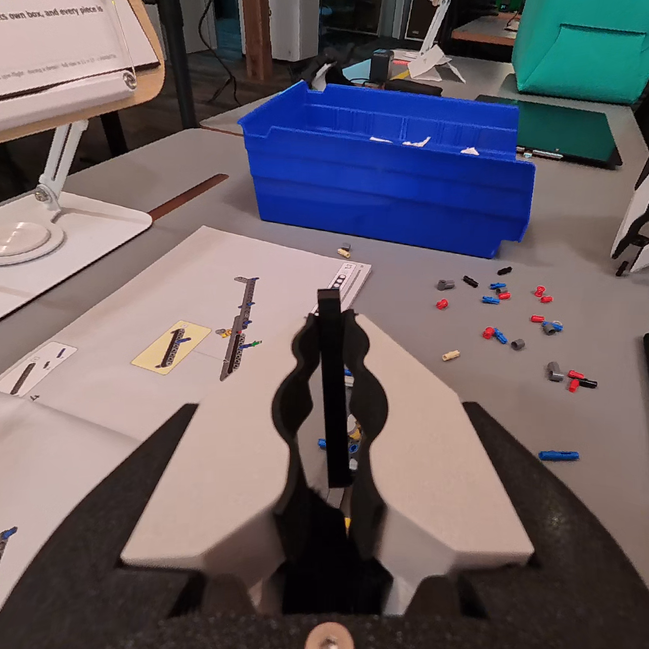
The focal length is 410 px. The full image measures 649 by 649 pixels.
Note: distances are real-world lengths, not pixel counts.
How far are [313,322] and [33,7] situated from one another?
364mm

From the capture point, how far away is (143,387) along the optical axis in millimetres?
279

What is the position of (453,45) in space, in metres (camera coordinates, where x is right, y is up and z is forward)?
(0.800, 1.690, 2.699)

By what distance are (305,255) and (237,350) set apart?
151 mm

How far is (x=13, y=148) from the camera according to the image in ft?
8.059

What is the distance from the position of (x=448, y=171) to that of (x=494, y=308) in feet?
0.438

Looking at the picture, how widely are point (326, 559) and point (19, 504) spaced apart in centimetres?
15.9

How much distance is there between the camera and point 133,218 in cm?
47.0

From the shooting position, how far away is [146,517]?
2.64 inches

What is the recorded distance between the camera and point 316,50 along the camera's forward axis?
203.02 inches

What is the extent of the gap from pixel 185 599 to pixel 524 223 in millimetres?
432

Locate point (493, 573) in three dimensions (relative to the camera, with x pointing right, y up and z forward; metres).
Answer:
(0.026, -0.038, 0.058)

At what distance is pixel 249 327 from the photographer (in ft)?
1.094

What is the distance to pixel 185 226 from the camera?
471 mm

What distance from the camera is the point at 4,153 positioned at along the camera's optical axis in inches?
81.33

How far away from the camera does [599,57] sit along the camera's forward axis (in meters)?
1.017

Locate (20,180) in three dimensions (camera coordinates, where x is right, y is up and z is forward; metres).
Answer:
(-1.478, 0.677, 2.121)

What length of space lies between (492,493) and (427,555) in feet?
0.059
